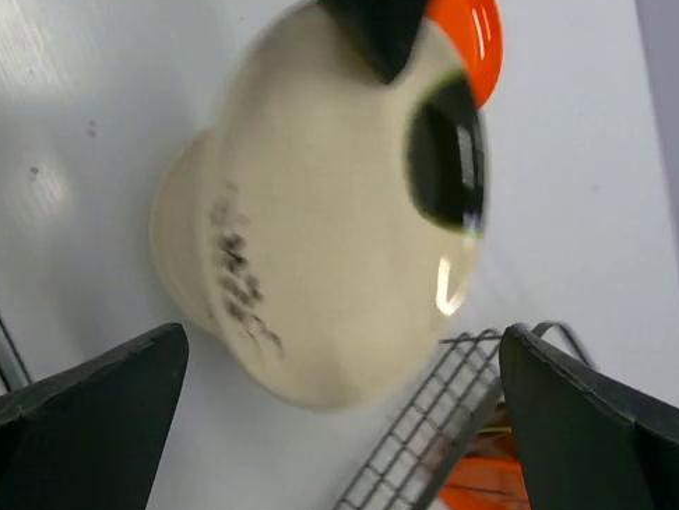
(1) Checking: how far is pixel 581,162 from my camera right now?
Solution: It's roughly 57.3 cm from the lens.
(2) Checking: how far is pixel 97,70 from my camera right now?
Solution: It's roughly 33.5 cm from the lens.
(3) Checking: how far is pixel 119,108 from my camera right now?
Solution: It's roughly 34.1 cm from the lens.
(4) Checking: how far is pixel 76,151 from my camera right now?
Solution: It's roughly 32.9 cm from the lens.
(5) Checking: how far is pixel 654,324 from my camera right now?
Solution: It's roughly 64.3 cm from the lens.
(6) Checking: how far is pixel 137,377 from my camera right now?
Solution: It's roughly 11.9 cm from the lens.
